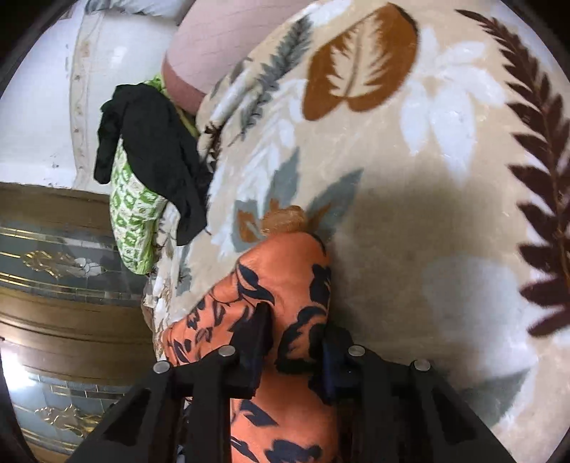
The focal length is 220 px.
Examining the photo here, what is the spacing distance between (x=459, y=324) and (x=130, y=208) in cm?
53.8

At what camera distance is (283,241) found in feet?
0.338

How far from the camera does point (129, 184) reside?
345 mm

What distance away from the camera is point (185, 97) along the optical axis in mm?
316

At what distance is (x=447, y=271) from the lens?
0.077m

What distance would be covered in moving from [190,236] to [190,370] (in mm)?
287

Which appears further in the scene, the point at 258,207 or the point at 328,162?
the point at 258,207

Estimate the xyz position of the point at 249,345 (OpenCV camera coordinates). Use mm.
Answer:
(-16, 38, 81)

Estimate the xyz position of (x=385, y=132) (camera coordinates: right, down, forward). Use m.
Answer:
(0.055, -0.068, 0.104)

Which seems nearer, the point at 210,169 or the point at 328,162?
the point at 328,162

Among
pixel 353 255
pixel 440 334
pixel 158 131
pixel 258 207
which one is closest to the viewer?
pixel 440 334

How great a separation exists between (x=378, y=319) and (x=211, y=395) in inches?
3.31

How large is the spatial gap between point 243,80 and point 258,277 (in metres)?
0.270

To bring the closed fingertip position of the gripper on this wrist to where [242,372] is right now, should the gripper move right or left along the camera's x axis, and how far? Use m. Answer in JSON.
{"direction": "left", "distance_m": 0.018}

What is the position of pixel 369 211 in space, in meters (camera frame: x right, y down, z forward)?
(0.043, -0.021, 0.111)

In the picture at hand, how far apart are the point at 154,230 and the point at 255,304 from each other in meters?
0.534

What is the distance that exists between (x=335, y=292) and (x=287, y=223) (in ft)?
0.156

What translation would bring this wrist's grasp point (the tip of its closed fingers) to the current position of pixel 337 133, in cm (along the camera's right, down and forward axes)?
(3.2, -11.7, 0.2)

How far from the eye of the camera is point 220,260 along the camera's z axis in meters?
0.243

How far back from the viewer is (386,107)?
0.333 ft

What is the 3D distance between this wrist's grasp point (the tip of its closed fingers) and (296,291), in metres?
0.039

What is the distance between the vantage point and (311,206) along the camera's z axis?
144 mm

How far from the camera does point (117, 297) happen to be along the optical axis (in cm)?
83.3

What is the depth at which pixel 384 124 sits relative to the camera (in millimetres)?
104

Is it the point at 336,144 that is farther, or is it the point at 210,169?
the point at 210,169

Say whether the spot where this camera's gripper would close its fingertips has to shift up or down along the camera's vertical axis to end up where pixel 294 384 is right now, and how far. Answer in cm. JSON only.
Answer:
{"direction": "down", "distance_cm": 2.2}

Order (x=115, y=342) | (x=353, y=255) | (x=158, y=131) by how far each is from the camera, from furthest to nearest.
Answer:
1. (x=115, y=342)
2. (x=158, y=131)
3. (x=353, y=255)
